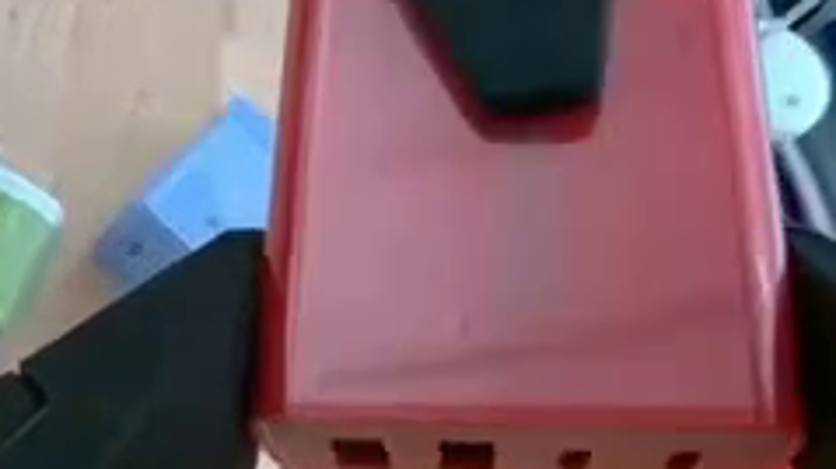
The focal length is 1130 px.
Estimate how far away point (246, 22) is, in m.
0.364
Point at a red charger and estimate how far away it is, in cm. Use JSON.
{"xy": [522, 299], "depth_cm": 8.9}
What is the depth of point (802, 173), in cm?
51.3
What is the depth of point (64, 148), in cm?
28.8
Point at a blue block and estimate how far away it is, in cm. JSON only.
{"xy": [204, 197], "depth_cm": 27.3}
